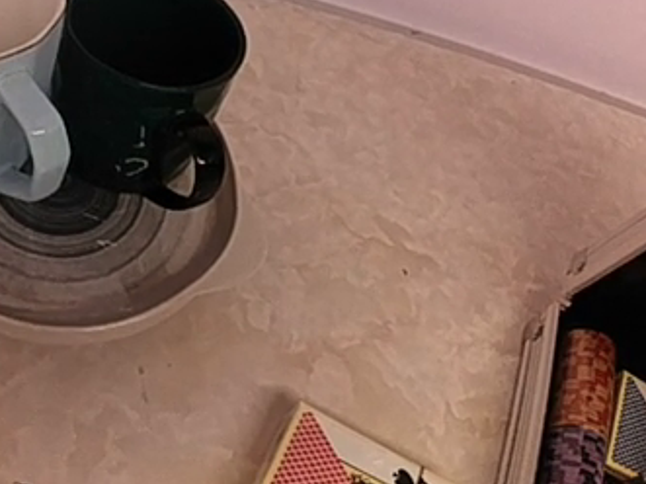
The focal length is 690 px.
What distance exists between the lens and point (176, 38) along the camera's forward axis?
0.34 metres

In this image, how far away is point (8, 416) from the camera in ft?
0.90

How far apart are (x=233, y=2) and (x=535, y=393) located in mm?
340

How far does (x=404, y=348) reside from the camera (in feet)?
1.26

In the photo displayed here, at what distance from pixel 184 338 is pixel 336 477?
0.10 m

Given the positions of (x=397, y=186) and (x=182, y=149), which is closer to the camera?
(x=182, y=149)

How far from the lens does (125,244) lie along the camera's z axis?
1.090ft

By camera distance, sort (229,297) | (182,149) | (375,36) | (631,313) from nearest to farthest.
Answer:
1. (182,149)
2. (229,297)
3. (631,313)
4. (375,36)

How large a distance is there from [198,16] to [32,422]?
211mm

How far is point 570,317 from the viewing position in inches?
16.00

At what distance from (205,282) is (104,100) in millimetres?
111

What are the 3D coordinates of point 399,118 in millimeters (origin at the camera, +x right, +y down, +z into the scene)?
(55, -89, 489)

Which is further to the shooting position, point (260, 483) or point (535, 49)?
point (535, 49)

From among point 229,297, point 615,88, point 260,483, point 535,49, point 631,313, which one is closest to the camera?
point 260,483

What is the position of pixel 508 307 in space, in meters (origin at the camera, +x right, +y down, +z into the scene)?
(0.119, 0.043, 0.433)

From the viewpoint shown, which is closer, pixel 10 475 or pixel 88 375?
pixel 10 475

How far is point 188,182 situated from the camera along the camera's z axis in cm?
34.2

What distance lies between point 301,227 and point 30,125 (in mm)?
198

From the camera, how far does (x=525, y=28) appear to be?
58.4 centimetres

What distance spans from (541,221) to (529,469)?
0.706 feet

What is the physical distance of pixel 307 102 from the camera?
1.499 ft

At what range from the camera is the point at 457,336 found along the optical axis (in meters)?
0.40

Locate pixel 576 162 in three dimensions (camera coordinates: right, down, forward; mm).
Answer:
(216, -65, 557)
